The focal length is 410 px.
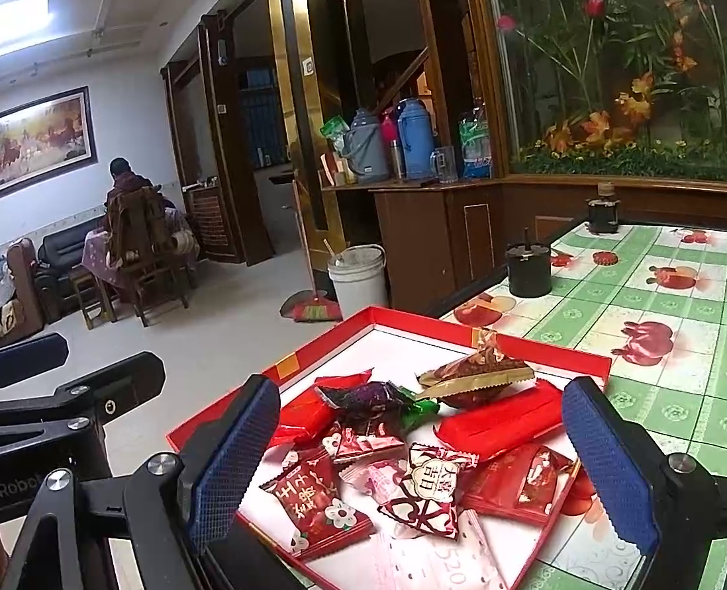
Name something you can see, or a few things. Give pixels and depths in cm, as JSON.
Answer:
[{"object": "purple twist-wrapped sweet", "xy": [365, 399], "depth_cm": 27.1}, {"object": "long red bar", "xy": [501, 419], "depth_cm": 26.0}, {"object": "brown-and-gold wrapper", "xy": [478, 376], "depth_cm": 27.3}, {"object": "pale pink sachet", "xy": [441, 568], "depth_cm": 17.1}, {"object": "black lidded pot", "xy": [529, 270], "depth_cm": 47.5}]

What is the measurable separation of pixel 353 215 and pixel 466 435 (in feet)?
6.930

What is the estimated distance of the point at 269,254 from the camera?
157.50 inches

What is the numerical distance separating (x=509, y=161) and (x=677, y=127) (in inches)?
27.60

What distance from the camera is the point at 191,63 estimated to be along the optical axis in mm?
3698

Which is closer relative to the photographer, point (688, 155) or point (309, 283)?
point (688, 155)

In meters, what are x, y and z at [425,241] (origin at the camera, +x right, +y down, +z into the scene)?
(0.268, -0.234, 1.746)

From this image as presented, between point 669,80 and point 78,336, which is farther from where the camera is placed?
point 78,336

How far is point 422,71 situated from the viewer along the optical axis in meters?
1.935

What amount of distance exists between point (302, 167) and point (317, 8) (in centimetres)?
97.3

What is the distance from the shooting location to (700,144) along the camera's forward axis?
0.949 m

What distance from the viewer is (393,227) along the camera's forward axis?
1867 mm

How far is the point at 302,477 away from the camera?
0.230m

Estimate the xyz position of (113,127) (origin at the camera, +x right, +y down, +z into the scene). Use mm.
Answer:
(-3179, -1968, 4046)

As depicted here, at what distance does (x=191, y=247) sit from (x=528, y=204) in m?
2.629

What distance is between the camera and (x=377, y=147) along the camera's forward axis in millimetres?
1854

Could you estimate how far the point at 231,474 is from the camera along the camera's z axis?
0.087 m
